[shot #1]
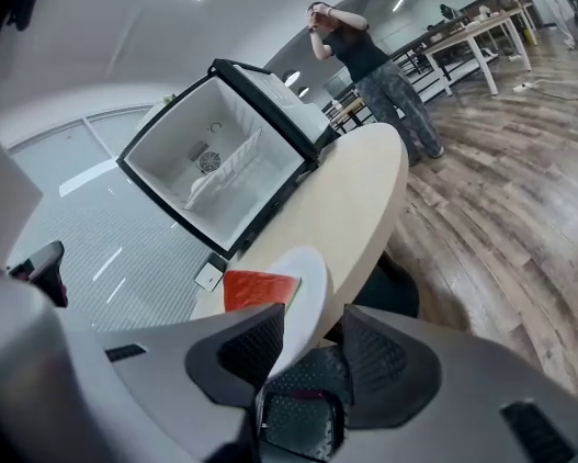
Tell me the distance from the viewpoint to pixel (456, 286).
About 0.504m.

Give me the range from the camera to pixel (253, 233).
About 0.567m.

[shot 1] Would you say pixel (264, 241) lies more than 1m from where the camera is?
No.

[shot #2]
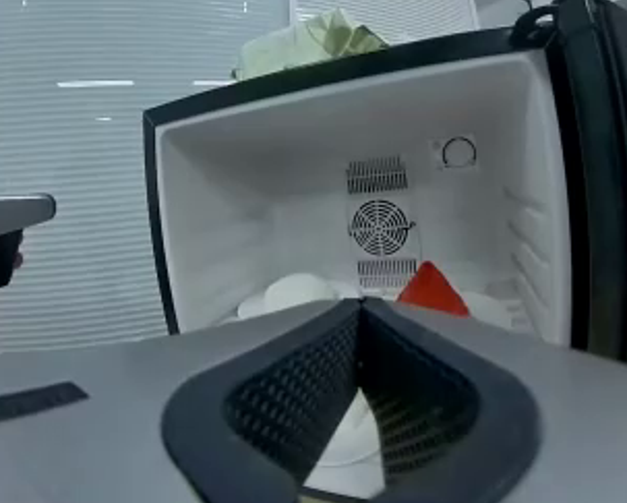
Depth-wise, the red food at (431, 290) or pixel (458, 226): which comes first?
The red food at (431, 290).

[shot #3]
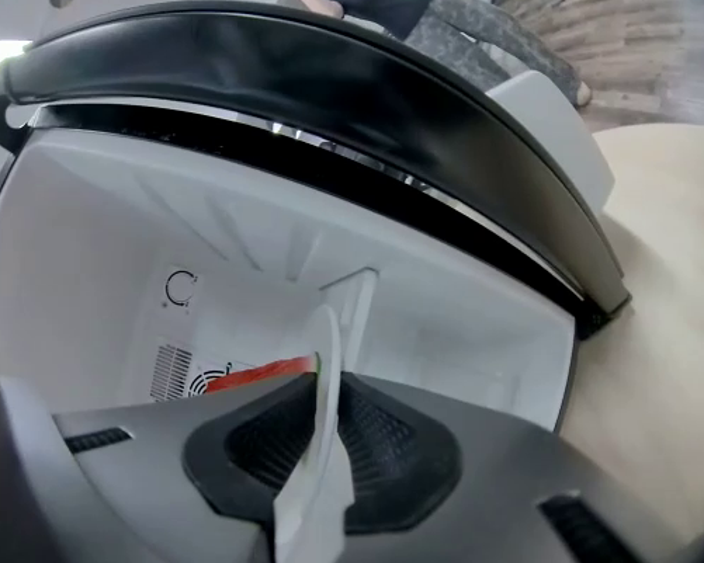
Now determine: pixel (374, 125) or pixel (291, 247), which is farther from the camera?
Pixel (291, 247).

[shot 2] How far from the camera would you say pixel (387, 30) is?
About 1.100m.

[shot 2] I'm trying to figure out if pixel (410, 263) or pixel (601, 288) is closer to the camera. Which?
Pixel (601, 288).

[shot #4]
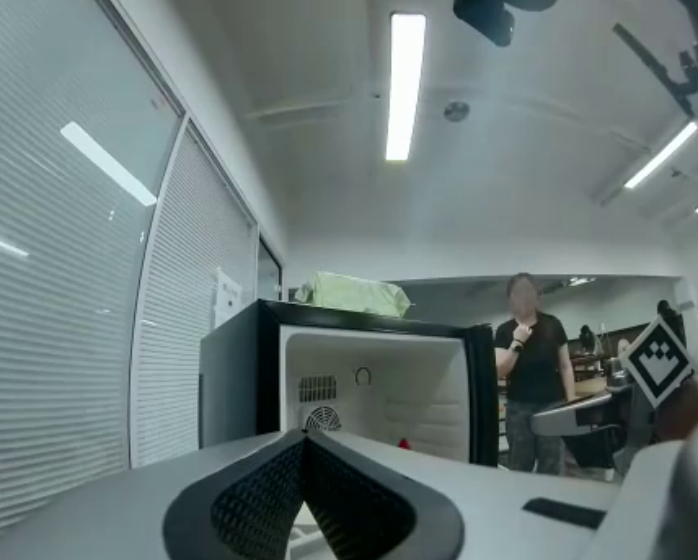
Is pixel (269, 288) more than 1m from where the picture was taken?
Yes.

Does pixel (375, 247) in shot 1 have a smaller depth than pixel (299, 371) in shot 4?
Yes.

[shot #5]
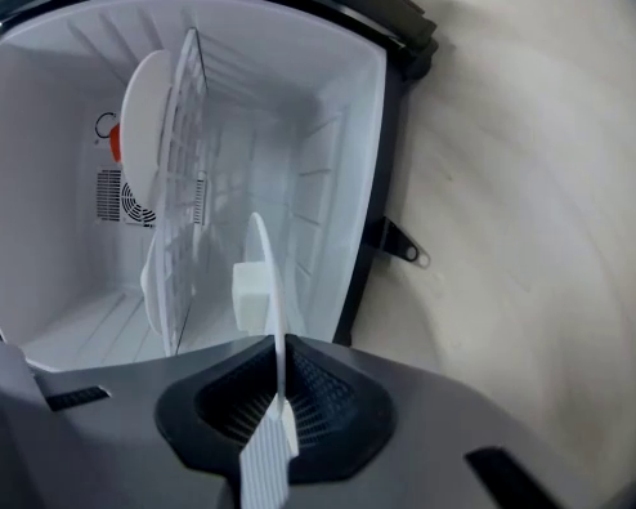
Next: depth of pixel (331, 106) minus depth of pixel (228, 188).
About -0.090m.

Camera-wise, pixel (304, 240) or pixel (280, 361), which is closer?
Pixel (280, 361).

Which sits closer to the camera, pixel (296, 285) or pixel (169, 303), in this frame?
Pixel (169, 303).

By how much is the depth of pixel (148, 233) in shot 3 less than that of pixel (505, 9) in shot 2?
1.298m.

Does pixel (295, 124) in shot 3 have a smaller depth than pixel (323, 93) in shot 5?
Yes.

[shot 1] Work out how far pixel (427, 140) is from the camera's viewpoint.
About 0.977m.

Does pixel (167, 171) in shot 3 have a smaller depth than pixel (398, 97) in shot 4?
Yes.

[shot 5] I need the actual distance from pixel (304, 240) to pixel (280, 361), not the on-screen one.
About 0.190m.

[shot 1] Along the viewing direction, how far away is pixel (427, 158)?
About 1.122m.

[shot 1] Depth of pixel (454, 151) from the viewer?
About 0.882m.

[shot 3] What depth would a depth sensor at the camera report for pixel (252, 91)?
About 0.048m.

